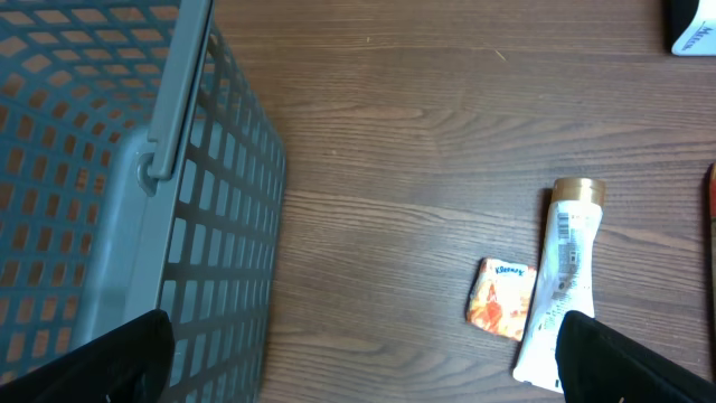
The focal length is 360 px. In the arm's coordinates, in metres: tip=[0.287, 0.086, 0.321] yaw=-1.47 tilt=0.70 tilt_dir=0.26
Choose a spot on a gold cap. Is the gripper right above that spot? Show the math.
Gold cap: at (580, 189)
Where the gripper would land: (398, 300)
Offset right in the picture ≈ 0.183 m
Offset up in the picture ≈ 0.110 m
Picture right, in the arm's axes = (cos(yaw), sin(yaw)) = (cos(-1.47), sin(-1.47)) = (0.101, -0.995)
Picture up, in the arm's axes = (-sin(yaw), cos(yaw)) = (0.995, 0.101)
Move = offset right × picture right + offset up × picture up = 0.183 × (0.101, -0.995) + 0.110 × (0.995, 0.101) = (0.128, -0.171) m
Goal = tip + move = (0.287, 0.086) + (0.128, -0.171) = (0.415, -0.085) m
Length of the move = √(0.128² + (-0.171)²) = 0.214 m
Lined up (within 0.02 m)? 0.214 ≥ 0.02, so no
